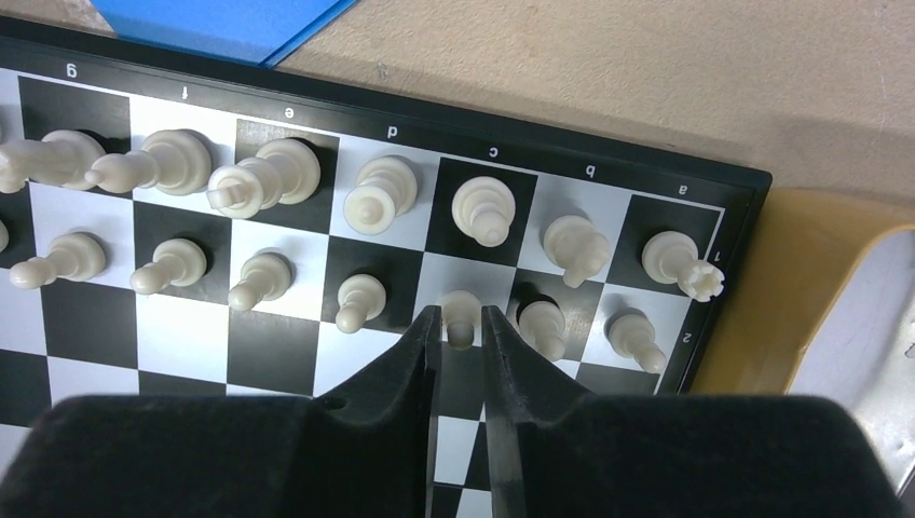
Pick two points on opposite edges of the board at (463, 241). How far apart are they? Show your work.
Real span ≈ 24.4 cm
Edges: (10, 241), (745, 241)
Span in the image = 745 - 10 = 735 px
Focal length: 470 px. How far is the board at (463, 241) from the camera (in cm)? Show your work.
Distance = focal length × real span / span in the image = 470 × 24.4 / 735 = 15.6 cm
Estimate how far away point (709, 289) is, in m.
0.133
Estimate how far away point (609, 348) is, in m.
0.170
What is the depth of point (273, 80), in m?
0.139
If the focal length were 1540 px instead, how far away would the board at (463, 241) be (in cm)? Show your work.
Distance = focal length × real span / span in the image = 1540 × 24.4 / 735 = 51.1 cm
